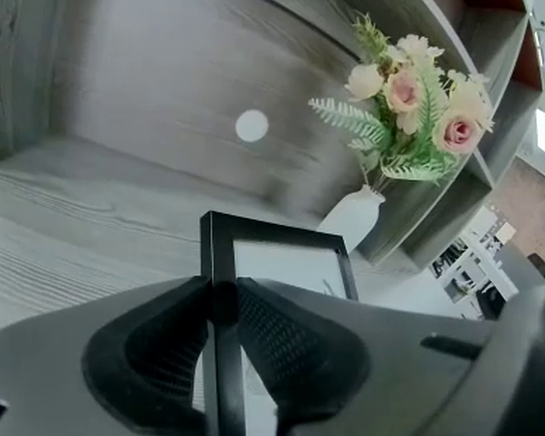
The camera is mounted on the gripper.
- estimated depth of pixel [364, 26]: 16.2 cm
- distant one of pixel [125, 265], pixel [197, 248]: pixel [197, 248]
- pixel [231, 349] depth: 11.9 cm
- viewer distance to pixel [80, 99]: 18.6 cm
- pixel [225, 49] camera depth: 21.2 cm
